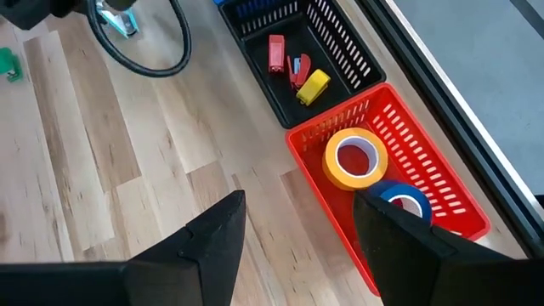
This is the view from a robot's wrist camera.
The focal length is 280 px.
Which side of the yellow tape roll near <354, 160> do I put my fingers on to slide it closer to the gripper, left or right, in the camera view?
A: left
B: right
B: right
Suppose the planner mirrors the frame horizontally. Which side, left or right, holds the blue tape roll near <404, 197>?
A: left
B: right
A: left
